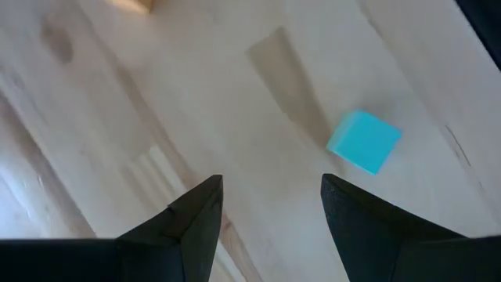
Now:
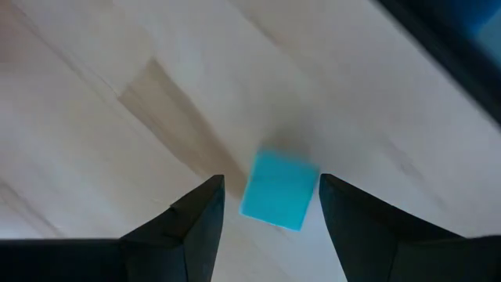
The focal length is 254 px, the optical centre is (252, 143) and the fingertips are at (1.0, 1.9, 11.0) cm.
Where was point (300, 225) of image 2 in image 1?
[377, 169]
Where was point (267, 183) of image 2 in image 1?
[354, 136]
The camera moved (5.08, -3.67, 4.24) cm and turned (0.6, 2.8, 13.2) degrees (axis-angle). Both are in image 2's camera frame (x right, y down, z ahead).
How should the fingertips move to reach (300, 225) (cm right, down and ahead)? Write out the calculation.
In image 1: (377, 169)
Lens distortion: small
Without the rotation = (377, 169) rotated by (-0.6, -2.8, -13.2) degrees = (365, 144)
Disparity in y = 144 - 225 = -81 px
Pixels from centre = 144 - 143 = 1 px
Depth = (focal length * move down - pixels from centre * move ahead) / disparity = (254 * (-3.67) - 1 * 4.24) / (-81) = (-932.18 - 4.24) / (-81) = -936.42 / (-81) = 11.6 cm
Right of the camera = (x - centre x) * depth / focal length = (300 - 252) * 11.6 / 254 = 2.2 cm
Down from the camera = (y - centre y) * depth / focal length = (225 - 143) * 11.6 / 254 = 3.7 cm
Offset = (right, down, depth) - fingertips = (2.2, 3.7, 11.6) - (1.0, 1.9, 11.0) = (1.2, 1.8, 0.6) cm
Would the fingertips close on that exact spot? no
